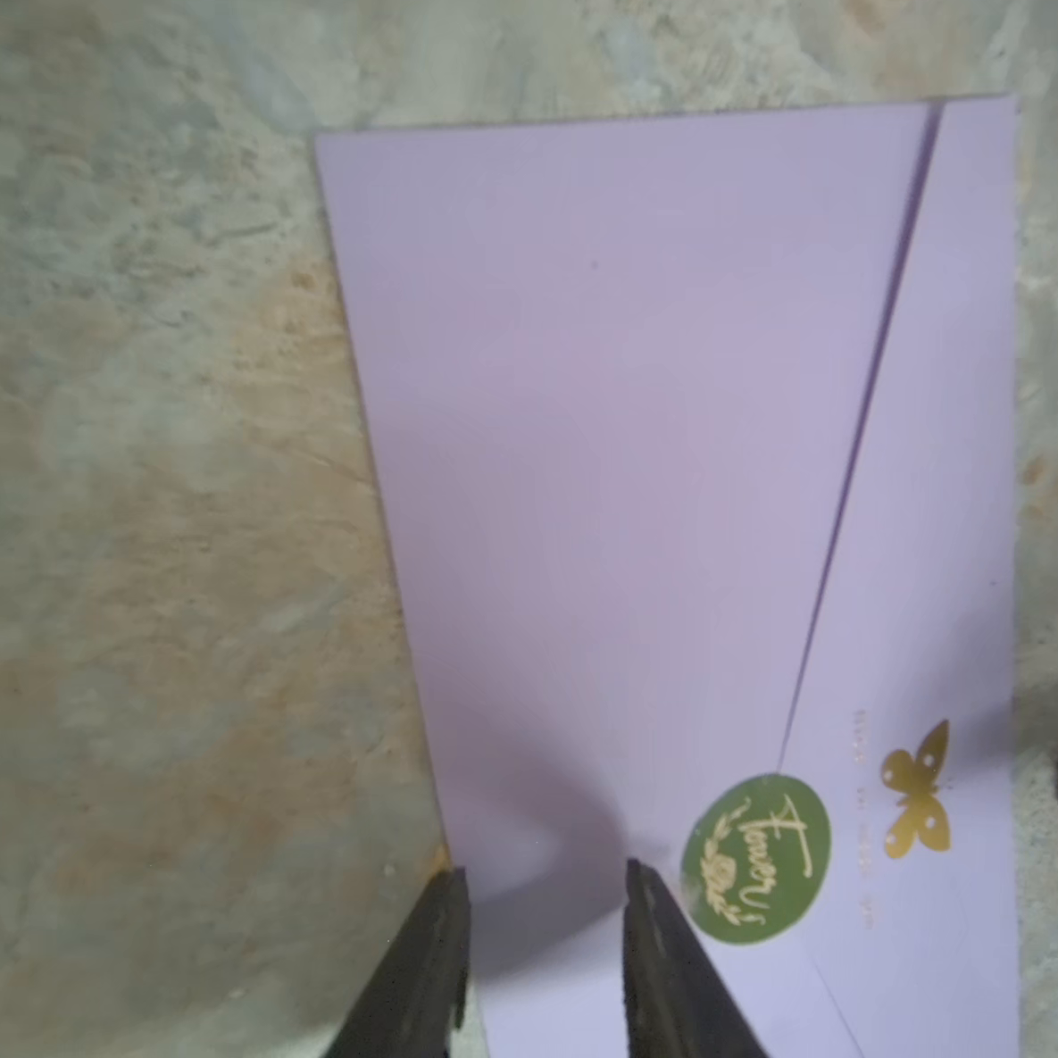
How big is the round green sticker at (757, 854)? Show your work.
Real size ≈ 3.0 cm
Endpoints: (723, 940), (789, 777)
Size in pixels = √((789 - 723)² + (940 - 777)²) = 176 px
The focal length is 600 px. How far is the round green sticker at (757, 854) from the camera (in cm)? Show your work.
Distance = focal length × real size / size in pixels = 600 × 3.0 / 176 = 10.2 cm
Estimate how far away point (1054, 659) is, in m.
0.12
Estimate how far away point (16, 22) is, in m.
0.07
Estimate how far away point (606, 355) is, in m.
0.09
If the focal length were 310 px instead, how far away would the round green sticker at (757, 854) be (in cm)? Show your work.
Distance = focal length × real size / size in pixels = 310 × 3.0 / 176 = 5.3 cm
